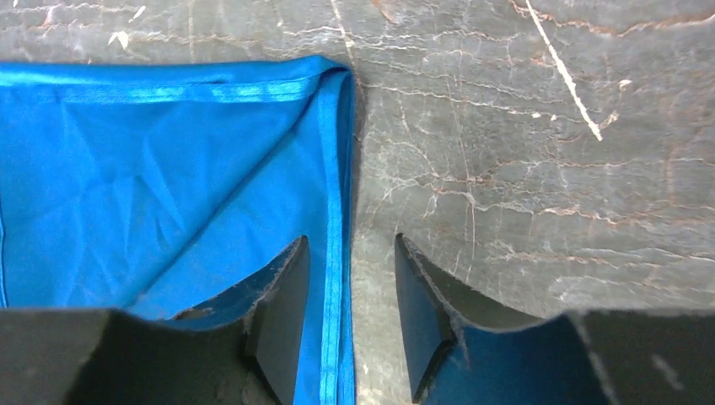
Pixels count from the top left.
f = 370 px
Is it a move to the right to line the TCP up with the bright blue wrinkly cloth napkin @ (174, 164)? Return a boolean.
false
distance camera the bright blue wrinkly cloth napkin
7.8 inches
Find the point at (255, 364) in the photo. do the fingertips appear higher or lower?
higher
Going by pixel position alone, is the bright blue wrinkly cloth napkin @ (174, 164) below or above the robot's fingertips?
above
